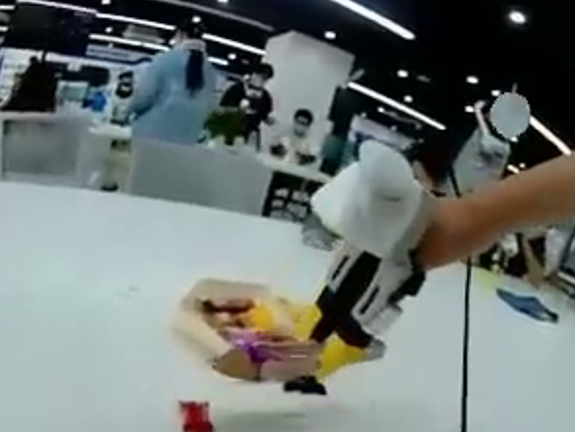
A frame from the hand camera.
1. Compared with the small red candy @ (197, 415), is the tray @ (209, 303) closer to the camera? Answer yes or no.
No.
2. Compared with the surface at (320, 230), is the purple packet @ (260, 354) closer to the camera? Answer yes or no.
Yes.
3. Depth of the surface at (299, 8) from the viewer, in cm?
Close to 510.0 centimetres.
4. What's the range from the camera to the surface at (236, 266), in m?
About 0.767 metres.
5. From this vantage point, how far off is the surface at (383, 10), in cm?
I'd estimate 422.2 centimetres.
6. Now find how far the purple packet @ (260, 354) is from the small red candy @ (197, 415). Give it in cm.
Straight line: 8.5 centimetres.
